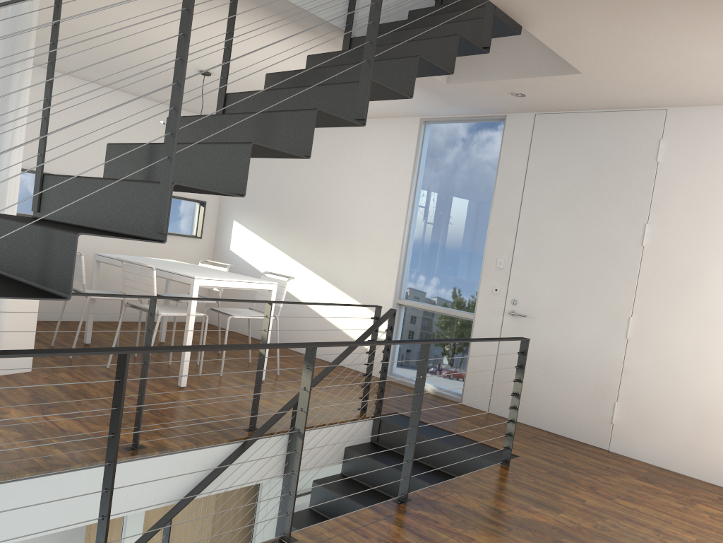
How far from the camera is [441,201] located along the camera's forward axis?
506 cm

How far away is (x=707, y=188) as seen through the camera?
373cm

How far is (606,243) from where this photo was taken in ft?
13.5

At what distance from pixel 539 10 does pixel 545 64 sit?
948 mm

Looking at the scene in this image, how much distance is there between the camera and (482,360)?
467 cm

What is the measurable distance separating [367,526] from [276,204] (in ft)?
14.2

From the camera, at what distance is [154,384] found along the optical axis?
4.05m

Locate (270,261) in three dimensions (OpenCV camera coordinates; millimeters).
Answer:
(-920, -261, 6299)

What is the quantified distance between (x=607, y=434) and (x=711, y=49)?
2.34 meters

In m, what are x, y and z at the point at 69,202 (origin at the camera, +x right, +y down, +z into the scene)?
(-0.99, -0.29, 2.13)

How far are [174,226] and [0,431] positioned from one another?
4.01m

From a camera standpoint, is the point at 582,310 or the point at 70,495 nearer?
the point at 70,495

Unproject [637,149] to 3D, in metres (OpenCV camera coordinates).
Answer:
(1.77, -0.88, 4.00)

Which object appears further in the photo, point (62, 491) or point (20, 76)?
point (20, 76)

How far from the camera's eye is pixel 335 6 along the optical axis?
3277 millimetres

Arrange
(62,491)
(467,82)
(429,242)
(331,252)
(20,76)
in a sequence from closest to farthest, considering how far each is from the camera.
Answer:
(62,491)
(20,76)
(467,82)
(429,242)
(331,252)

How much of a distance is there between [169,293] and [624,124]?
373 cm

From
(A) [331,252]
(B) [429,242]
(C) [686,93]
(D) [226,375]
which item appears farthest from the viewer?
(A) [331,252]

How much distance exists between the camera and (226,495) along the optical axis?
436cm

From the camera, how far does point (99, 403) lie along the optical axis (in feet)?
11.4

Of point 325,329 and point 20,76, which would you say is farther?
point 325,329

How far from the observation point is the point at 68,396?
353cm

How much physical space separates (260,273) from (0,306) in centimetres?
354
